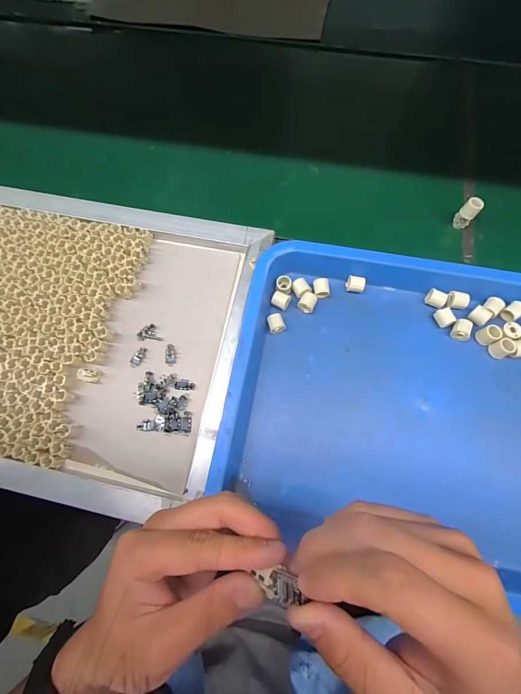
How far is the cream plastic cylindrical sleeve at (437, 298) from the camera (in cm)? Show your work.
Endpoints: (426, 294), (446, 302)
True span ≈ 2.7 cm
Span in pixels = √((446 - 426)² + (302 - 294)²) = 22 px
Focal length ≈ 320 px
Distance = focal length × true span / span in pixels = 320 × 2.7 / 22 = 39.3 cm
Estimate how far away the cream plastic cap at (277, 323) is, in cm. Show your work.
Endpoints: (271, 313), (279, 333)
True span ≈ 2.6 cm
Span in pixels = √((279 - 271)² + (333 - 313)²) = 22 px
Distance = focal length × true span / span in pixels = 320 × 2.6 / 22 = 37.8 cm
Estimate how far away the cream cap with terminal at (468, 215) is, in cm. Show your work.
Endpoints: (480, 198), (454, 228)
True span ≈ 5.3 cm
Span in pixels = √((480 - 454)² + (228 - 198)²) = 40 px
Distance = focal length × true span / span in pixels = 320 × 5.3 / 40 = 42.4 cm
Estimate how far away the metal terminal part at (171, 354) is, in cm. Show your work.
Endpoints: (170, 343), (170, 365)
True span ≈ 2.7 cm
Span in pixels = 365 - 343 = 22 px
Distance = focal length × true span / span in pixels = 320 × 2.7 / 22 = 39.3 cm
